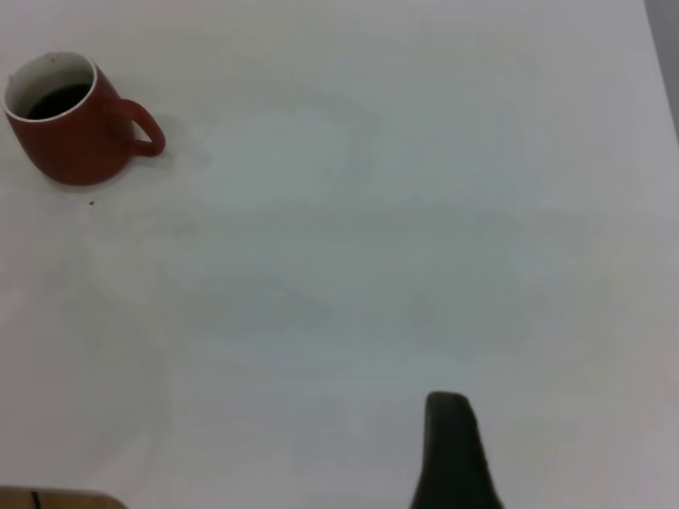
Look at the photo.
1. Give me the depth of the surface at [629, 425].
I'd say 46.3 cm.
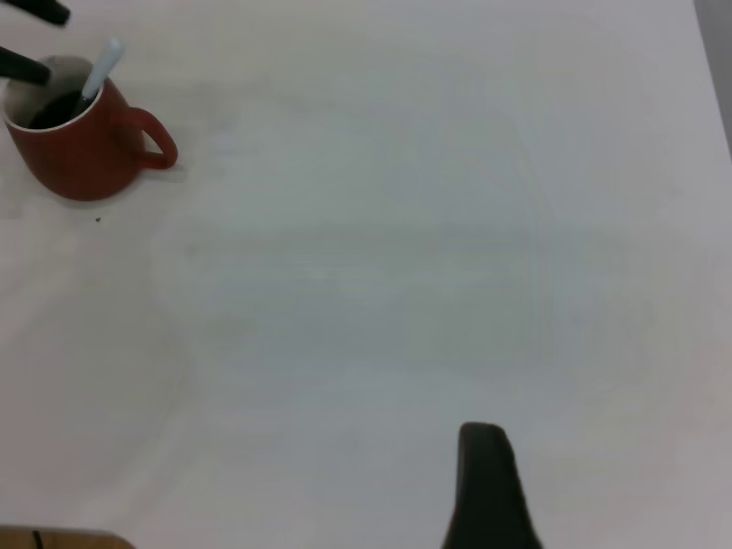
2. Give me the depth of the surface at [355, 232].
I'd say 55.4 cm.
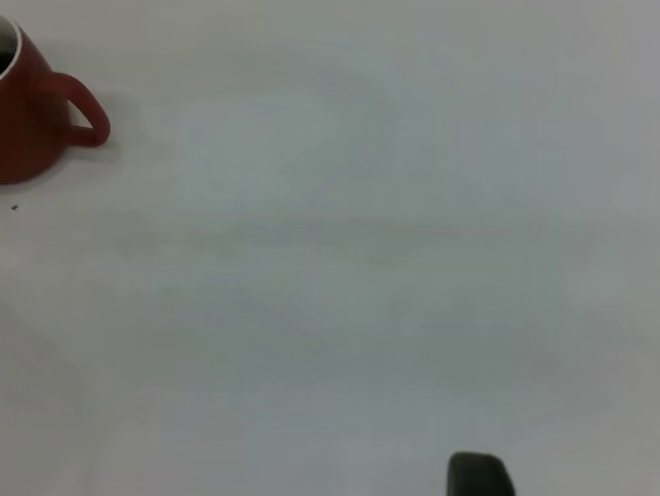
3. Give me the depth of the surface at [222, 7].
I'd say 65.8 cm.
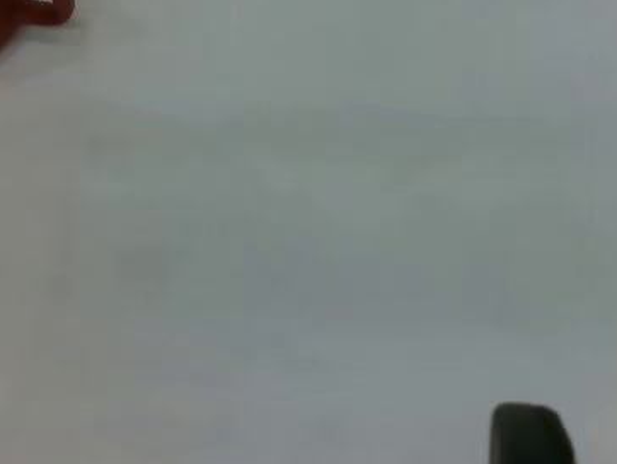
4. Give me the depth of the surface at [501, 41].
I'd say 56.9 cm.
